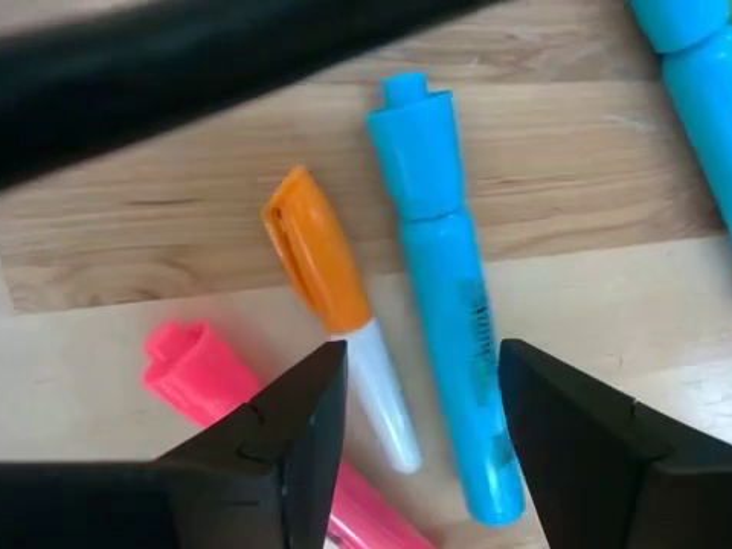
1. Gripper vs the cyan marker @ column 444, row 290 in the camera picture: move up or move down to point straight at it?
up
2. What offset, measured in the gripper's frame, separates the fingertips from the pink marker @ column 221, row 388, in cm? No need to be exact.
left: 5, then down: 1, then forward: 0
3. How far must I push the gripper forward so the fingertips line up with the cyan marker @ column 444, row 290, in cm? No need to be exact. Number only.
1
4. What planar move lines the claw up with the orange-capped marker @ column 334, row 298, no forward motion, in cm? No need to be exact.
left: 2, then up: 1
